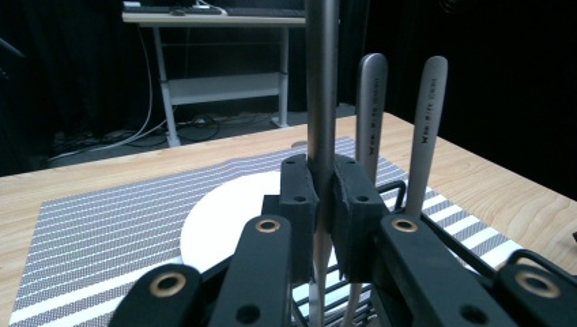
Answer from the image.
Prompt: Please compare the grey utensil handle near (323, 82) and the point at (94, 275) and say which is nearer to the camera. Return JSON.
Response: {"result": "grey utensil handle near (323, 82)"}

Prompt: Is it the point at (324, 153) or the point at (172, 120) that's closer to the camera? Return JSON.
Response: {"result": "point at (324, 153)"}

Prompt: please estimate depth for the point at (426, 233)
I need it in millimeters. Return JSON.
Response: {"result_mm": 69}

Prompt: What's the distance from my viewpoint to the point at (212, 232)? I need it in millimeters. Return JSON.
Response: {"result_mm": 303}

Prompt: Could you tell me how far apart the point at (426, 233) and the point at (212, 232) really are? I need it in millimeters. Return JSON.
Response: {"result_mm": 264}

